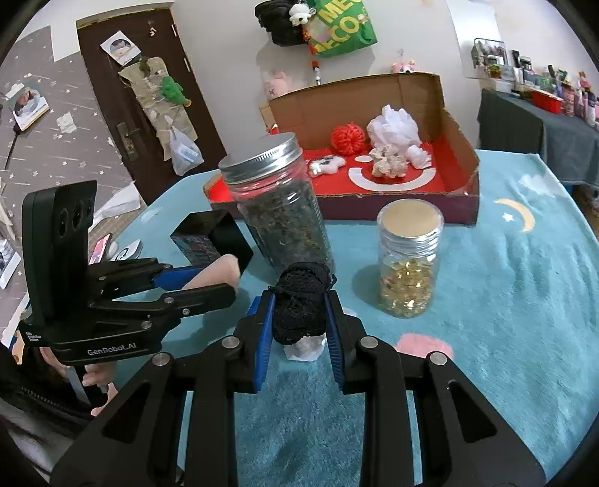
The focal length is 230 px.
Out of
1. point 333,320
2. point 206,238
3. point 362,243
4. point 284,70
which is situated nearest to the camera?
point 333,320

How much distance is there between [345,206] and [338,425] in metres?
0.204

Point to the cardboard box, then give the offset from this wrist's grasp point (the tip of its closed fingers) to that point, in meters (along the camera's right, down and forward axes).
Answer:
[441, 123], offset (0.263, -0.248, 0.195)

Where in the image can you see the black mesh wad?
(303, 305)

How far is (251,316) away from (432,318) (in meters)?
0.132

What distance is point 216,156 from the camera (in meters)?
1.670

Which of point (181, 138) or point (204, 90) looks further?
point (204, 90)

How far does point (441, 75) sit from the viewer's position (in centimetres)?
79.3

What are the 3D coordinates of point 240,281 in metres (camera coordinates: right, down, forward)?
(-0.061, 0.045, 0.240)

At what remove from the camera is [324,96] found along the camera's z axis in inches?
15.59

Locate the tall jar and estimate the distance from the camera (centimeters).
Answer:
[281,217], 15.3 centimeters

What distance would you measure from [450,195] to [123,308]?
270 millimetres

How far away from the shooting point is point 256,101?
135.5 centimetres

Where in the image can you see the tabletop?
(505, 299)

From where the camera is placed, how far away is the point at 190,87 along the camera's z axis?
4.360 feet

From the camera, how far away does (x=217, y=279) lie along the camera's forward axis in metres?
0.161

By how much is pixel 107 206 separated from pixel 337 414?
53.40 inches

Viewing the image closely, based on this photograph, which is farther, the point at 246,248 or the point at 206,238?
the point at 246,248

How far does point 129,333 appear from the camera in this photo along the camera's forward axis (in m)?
0.092

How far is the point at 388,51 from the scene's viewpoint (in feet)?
2.739

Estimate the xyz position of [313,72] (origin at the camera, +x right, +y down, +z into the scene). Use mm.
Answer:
(90, -964, 1089)
